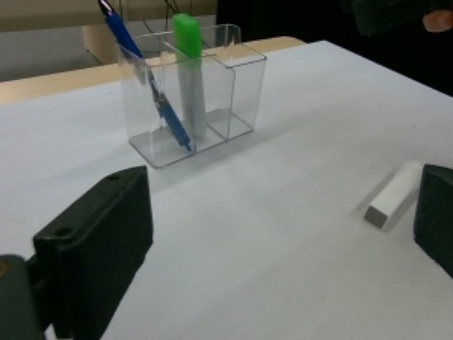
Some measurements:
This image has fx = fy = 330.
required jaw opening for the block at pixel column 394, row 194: 21 millimetres
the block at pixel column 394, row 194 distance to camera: 289 millimetres
